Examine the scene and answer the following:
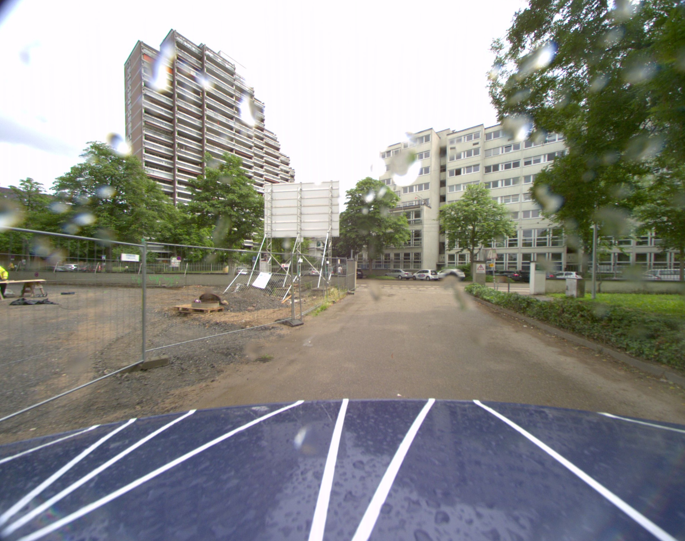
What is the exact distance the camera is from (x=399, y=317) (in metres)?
8.47

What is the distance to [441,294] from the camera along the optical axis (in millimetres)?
15776

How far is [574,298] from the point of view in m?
11.6

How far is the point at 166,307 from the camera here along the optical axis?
423 inches

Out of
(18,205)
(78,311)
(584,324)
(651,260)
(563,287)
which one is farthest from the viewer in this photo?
(651,260)

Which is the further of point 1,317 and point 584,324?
point 1,317

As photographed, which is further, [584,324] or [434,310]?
[434,310]

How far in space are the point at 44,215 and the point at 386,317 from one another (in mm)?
33242

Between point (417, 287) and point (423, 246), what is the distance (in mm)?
20866

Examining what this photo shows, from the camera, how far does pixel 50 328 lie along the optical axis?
7.14 meters

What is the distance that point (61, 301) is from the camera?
1219cm

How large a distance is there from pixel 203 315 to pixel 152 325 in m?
1.47

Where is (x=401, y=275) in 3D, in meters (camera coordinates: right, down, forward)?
(8.06, 0.69, 34.13)

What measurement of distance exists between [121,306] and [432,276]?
29.8m

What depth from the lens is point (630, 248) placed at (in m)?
35.4

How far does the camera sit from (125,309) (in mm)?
10272

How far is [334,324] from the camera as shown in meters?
7.69

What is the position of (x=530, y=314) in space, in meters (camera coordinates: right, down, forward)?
(5.29, 1.24, 7.04)

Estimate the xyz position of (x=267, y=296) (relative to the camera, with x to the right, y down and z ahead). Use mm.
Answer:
(-3401, 1195, 11613)

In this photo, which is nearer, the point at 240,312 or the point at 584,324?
the point at 584,324

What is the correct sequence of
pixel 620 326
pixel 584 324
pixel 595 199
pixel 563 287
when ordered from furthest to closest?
pixel 563 287
pixel 595 199
pixel 584 324
pixel 620 326

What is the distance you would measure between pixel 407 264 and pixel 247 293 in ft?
116

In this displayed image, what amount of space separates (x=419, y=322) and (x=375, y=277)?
28.4 m
